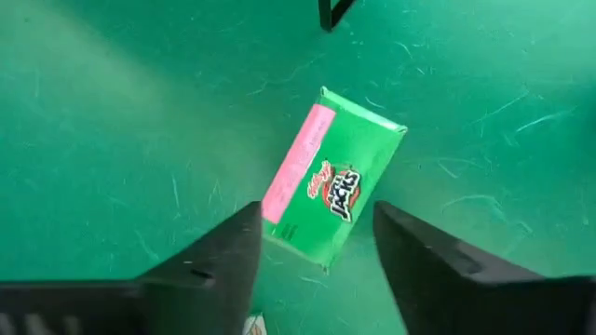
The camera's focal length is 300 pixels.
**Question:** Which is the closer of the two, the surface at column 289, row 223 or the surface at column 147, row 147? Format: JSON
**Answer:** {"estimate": "surface at column 289, row 223"}

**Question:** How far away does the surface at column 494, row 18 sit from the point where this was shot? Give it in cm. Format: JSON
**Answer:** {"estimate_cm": 24.3}

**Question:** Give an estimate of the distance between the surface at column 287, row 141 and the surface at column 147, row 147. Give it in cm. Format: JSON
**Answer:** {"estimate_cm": 13.2}

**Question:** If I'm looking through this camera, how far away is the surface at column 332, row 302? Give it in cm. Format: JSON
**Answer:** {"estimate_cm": 25.1}

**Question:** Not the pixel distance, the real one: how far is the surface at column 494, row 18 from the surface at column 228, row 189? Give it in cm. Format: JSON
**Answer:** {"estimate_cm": 26.0}

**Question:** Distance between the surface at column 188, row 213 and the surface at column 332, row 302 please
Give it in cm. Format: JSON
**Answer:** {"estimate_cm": 14.7}

